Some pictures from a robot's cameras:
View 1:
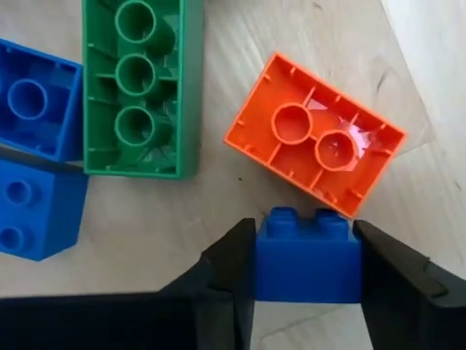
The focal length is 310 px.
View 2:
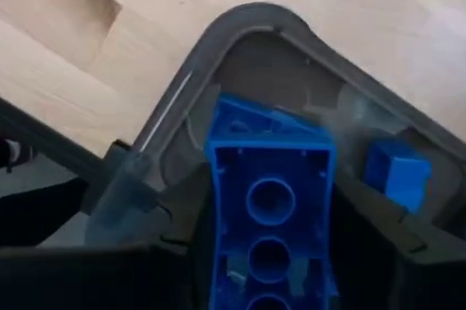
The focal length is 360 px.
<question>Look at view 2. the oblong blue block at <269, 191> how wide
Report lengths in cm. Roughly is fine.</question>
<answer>About 1 cm, judging by the image.</answer>
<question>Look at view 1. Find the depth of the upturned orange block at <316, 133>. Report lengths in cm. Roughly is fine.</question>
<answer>The depth is 10 cm.</answer>
